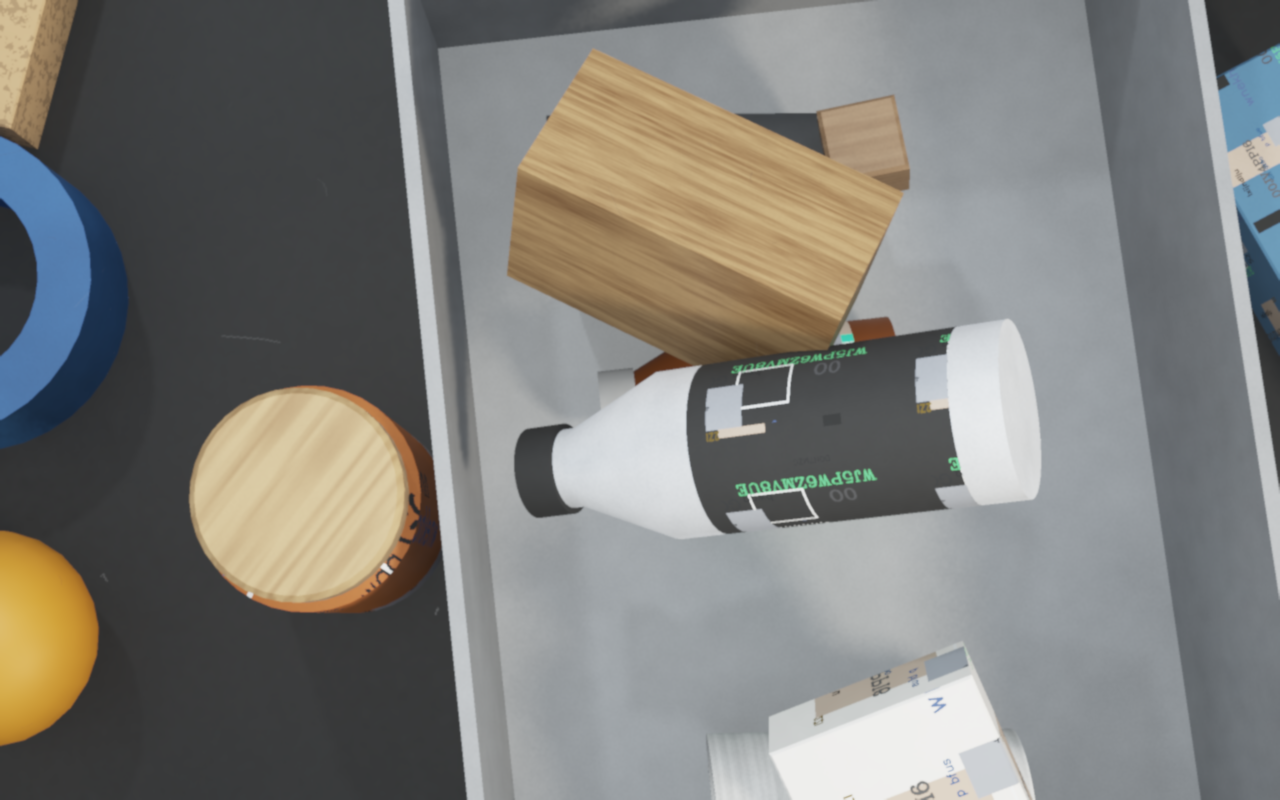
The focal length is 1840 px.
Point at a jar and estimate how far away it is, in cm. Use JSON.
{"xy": [317, 503], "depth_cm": 56.9}
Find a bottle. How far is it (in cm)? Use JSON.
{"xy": [801, 438], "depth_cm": 54.8}
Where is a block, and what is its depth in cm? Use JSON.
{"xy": [691, 221], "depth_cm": 55.5}
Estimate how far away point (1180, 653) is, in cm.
68.1
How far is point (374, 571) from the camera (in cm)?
57.5
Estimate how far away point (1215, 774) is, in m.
0.654
